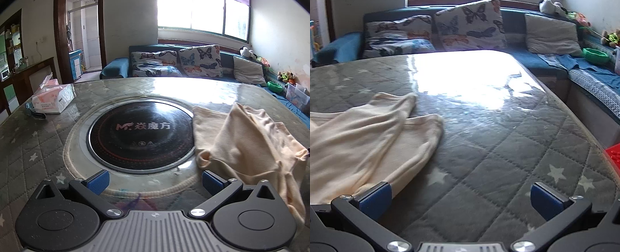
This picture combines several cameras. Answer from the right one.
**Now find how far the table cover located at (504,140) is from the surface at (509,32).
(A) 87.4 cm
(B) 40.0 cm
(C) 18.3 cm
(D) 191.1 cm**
D

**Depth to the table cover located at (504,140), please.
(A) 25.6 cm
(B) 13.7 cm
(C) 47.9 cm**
A

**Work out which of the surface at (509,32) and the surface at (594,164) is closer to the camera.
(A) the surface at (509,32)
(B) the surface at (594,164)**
B

